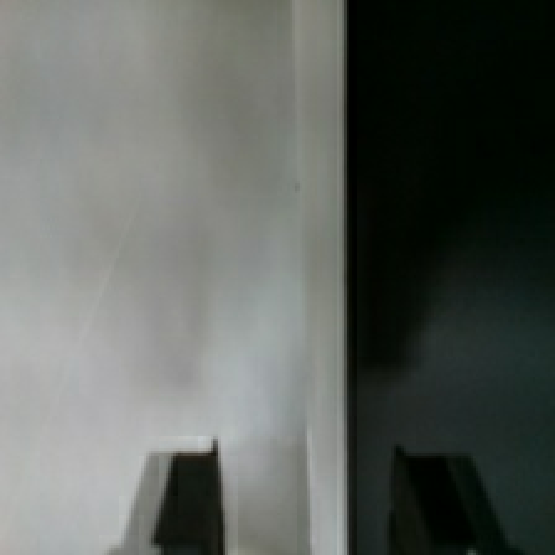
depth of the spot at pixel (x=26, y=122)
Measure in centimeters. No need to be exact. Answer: 9
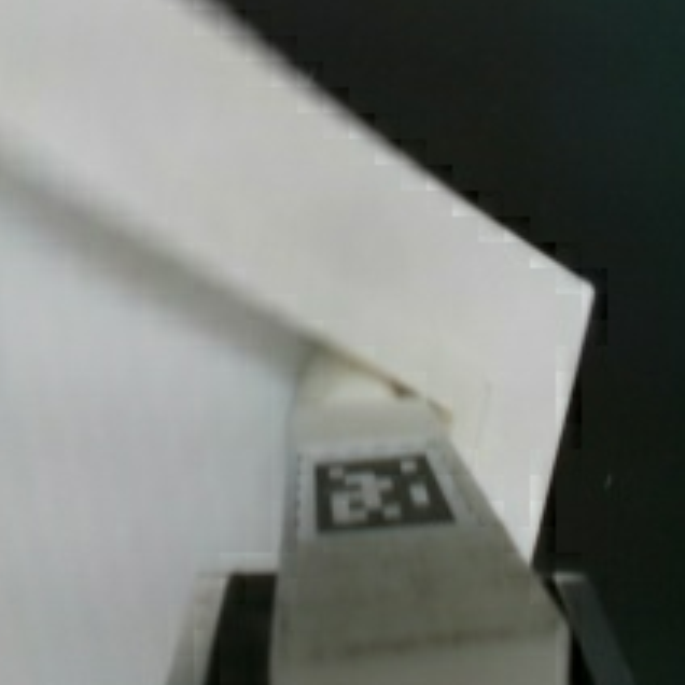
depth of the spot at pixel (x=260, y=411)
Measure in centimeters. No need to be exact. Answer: 14
